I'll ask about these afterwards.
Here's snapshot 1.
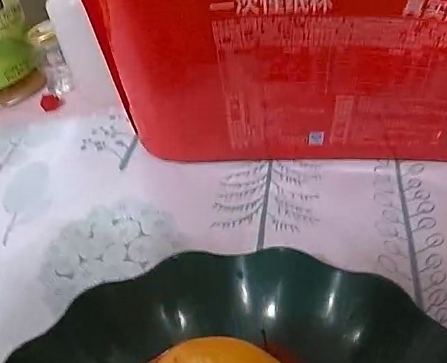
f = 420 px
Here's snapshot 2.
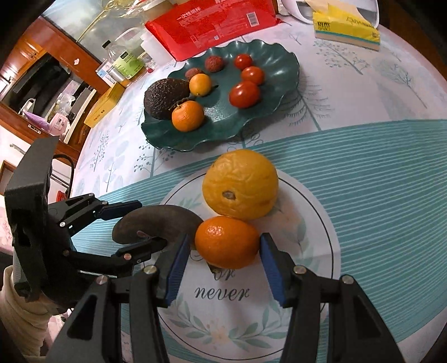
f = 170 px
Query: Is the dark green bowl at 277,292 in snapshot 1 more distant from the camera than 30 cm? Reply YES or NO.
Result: NO
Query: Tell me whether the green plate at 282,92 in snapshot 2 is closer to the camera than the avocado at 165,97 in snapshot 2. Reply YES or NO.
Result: YES
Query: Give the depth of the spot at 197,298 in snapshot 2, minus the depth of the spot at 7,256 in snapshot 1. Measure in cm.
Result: -9.8 cm
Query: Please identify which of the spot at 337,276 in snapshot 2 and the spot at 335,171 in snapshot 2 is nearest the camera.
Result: the spot at 337,276 in snapshot 2
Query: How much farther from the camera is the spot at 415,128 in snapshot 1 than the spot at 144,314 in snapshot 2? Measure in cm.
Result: 18.7 cm
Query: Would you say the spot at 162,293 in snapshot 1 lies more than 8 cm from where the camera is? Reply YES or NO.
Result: YES
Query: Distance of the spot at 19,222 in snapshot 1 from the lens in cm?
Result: roughly 25.7 cm
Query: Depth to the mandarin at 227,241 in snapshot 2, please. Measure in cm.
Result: roughly 10.6 cm
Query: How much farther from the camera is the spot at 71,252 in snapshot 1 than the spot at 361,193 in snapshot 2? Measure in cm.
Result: 12.1 cm
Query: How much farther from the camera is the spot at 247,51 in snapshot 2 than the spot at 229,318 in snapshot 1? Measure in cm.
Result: 3.6 cm
